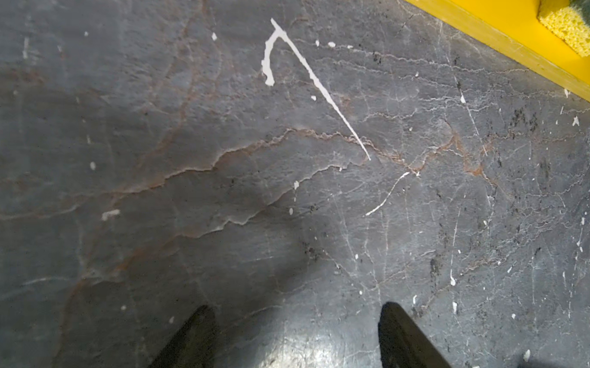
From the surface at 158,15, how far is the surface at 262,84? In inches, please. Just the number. 1.6
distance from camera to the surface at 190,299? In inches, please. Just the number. 3.9
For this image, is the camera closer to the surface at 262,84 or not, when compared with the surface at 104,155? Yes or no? No.
